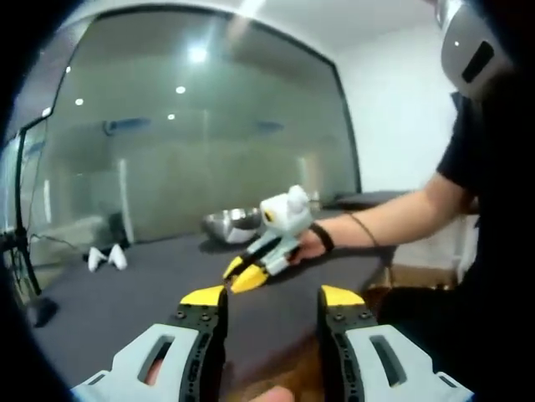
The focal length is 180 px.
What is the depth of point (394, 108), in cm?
116.2
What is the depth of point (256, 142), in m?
0.959
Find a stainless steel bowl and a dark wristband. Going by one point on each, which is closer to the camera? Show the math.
Stainless steel bowl: at (231, 226), depth ≈ 44.3 cm
Dark wristband: at (320, 232), depth ≈ 32.4 cm
Depths: 32.4 < 44.3
Closer: dark wristband
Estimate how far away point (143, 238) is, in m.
0.625
